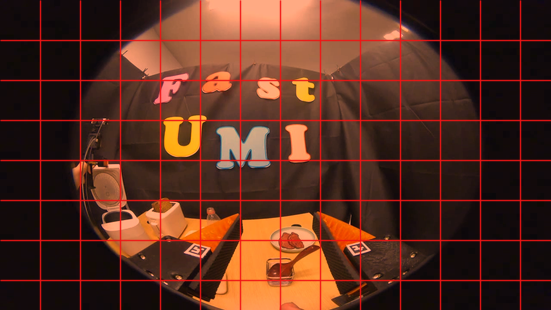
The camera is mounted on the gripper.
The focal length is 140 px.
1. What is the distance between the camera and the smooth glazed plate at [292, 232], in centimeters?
52.8
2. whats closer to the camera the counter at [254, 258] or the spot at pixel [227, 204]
counter at [254, 258]
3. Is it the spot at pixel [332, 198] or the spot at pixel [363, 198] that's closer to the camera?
spot at pixel [363, 198]
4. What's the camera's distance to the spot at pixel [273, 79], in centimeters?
93.3
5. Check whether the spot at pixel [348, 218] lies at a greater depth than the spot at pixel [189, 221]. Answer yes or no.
Yes
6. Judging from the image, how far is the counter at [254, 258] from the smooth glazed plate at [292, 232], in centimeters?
22.2
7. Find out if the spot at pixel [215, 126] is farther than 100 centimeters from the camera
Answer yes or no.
No
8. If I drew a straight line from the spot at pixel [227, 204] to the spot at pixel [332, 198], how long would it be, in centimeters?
68.6
